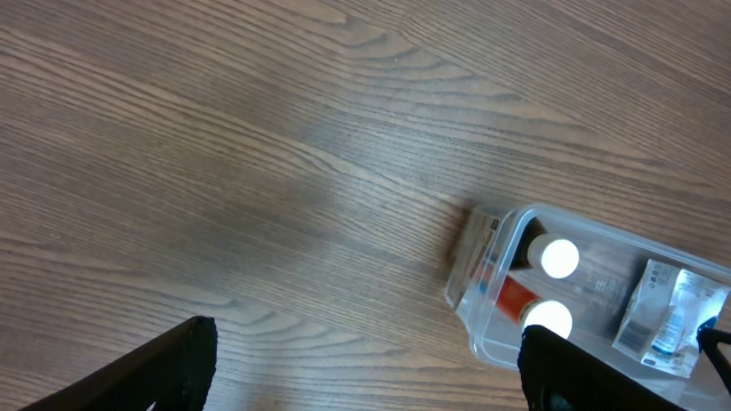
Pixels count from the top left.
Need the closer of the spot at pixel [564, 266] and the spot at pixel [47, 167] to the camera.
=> the spot at pixel [564, 266]
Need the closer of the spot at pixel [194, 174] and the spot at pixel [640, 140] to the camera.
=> the spot at pixel [194, 174]
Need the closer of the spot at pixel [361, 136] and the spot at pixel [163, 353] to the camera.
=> the spot at pixel [163, 353]
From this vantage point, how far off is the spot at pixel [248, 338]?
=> 35.9 cm
